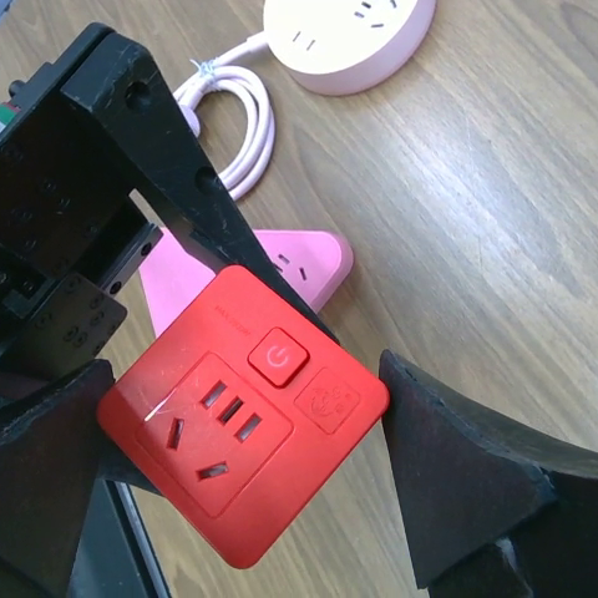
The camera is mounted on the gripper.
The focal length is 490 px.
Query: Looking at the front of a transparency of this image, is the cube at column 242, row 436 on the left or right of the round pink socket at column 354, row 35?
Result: left
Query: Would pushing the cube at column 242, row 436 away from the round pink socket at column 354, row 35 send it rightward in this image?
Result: no
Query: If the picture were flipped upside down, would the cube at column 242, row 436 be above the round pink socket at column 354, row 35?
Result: yes
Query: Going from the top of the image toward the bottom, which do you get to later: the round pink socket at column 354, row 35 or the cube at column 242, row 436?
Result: the cube
